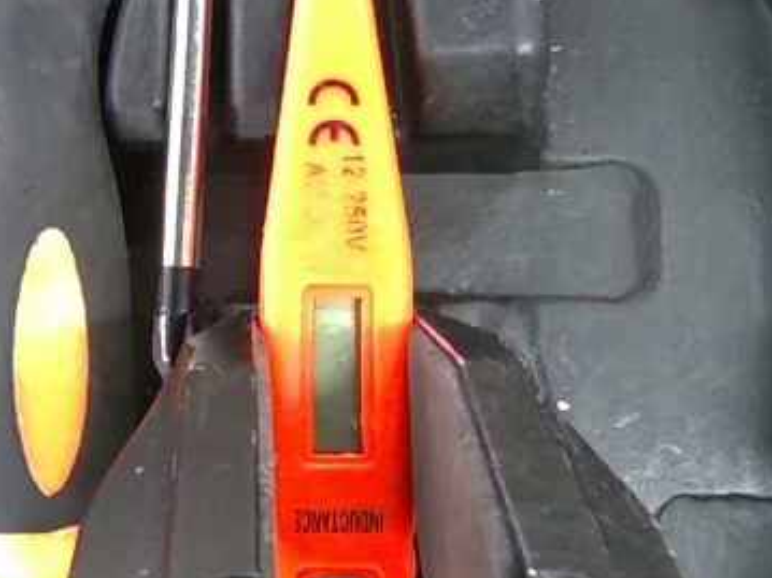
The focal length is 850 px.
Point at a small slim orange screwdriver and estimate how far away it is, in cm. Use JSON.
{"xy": [323, 188], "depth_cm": 9.3}
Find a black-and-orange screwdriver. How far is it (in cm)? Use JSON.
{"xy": [22, 357], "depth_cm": 10.0}
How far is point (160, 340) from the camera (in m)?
0.104
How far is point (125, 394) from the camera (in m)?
0.103
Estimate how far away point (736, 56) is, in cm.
11.3
